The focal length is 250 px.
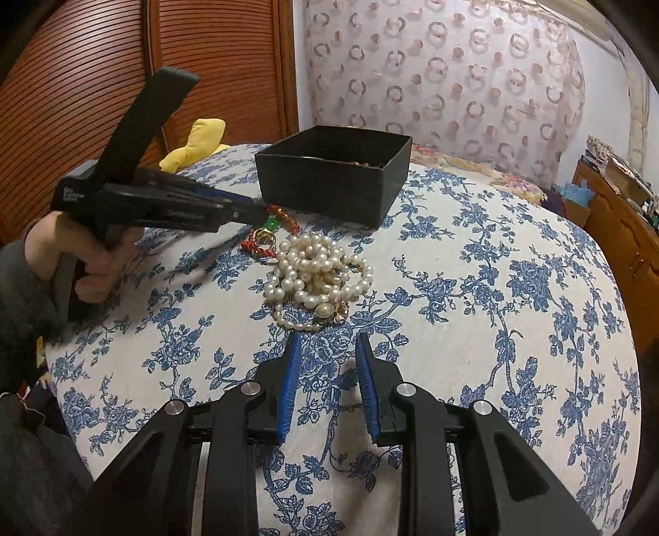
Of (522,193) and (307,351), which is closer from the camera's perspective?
(307,351)

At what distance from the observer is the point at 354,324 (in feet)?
0.497

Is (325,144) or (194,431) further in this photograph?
(325,144)

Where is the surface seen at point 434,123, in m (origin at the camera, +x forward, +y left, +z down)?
(1.601, -0.836, -1.217)

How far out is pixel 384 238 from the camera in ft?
0.680

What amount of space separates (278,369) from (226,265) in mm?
129

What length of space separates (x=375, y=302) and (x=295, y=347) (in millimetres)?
74

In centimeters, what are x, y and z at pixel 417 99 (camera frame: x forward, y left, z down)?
(152.6, -69.8, -139.0)

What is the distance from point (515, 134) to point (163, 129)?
2.177 metres

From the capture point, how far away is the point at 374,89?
1618 millimetres

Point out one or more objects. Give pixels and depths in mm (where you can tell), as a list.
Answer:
- pearls (317, 276): 161 mm
- box (330, 186): 206 mm
- red cord (264, 248)

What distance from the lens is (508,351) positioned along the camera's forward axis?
0.128 meters

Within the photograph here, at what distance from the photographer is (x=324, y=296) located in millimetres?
156

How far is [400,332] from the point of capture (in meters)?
0.145

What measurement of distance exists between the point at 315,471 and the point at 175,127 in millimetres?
1023

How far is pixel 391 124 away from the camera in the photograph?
1774mm

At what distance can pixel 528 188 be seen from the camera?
3.051 ft

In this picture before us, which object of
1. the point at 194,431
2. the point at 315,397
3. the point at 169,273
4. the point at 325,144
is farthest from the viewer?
the point at 325,144
